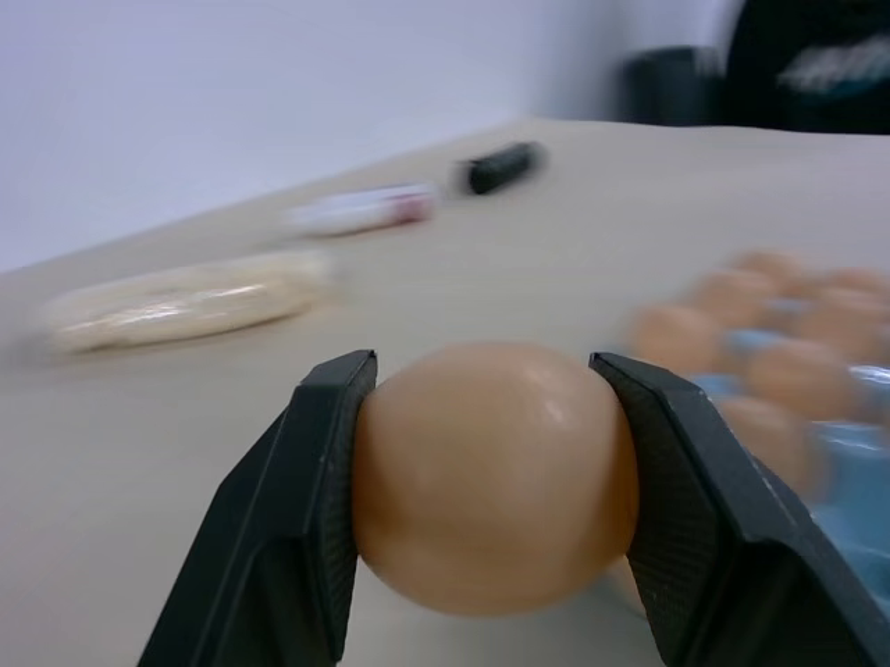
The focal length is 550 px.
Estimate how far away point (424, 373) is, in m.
0.085
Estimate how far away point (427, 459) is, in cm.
7.6
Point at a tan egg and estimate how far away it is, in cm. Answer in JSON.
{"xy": [495, 493], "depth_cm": 7.3}
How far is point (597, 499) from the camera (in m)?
0.076
